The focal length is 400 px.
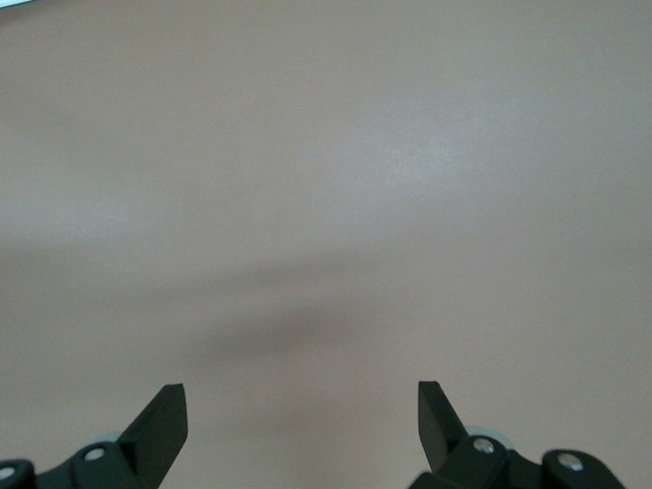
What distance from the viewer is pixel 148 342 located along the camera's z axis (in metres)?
0.593

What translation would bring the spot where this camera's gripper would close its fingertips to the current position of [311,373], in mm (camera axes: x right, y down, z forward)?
(-15, 127, 413)

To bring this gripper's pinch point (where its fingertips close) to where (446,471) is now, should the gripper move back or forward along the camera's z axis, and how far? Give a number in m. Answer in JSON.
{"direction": "back", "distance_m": 0.067}

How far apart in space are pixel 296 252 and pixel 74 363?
0.392 meters

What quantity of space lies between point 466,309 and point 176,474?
1.668 ft

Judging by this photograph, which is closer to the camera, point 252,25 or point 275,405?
point 252,25

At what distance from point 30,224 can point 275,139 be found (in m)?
0.396

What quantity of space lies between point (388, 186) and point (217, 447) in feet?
1.536

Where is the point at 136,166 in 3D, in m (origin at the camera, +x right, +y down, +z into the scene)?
(-0.279, -0.115, 0.567)

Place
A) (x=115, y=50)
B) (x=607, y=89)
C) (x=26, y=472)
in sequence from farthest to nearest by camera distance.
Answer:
1. (x=115, y=50)
2. (x=607, y=89)
3. (x=26, y=472)

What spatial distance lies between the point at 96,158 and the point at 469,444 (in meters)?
0.626

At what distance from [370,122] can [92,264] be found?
0.458m

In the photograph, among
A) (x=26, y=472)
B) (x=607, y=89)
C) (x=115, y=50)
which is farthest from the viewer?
(x=115, y=50)

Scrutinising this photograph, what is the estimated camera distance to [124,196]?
1.880 feet

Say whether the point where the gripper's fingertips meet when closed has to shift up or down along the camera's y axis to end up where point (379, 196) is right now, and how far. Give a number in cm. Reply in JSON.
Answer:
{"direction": "up", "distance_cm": 12.8}

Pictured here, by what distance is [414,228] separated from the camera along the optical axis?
54.4cm

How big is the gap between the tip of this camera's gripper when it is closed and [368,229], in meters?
0.399

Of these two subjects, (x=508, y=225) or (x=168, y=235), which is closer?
(x=508, y=225)

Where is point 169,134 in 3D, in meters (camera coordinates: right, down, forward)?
(-0.226, -0.158, 0.559)

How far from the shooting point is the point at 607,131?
510 mm

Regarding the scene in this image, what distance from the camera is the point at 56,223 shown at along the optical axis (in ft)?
1.921

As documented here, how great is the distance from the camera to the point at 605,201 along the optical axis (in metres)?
0.518

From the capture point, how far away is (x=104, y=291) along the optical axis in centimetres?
59.0

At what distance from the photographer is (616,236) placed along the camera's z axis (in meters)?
0.522

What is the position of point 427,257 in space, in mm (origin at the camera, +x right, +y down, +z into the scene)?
(137, 15, 546)

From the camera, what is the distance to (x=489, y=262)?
53.9 cm

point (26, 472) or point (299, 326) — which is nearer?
point (26, 472)
